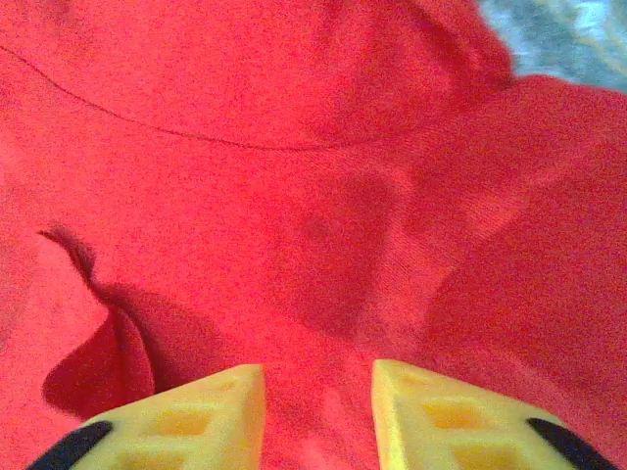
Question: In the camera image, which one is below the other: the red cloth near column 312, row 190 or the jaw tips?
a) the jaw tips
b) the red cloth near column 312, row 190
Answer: a)

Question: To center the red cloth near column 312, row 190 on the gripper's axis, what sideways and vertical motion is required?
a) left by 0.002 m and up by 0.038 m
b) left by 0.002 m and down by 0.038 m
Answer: a)

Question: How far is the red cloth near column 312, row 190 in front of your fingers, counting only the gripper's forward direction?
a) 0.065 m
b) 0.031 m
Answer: b)

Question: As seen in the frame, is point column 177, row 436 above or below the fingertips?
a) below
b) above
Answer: a)

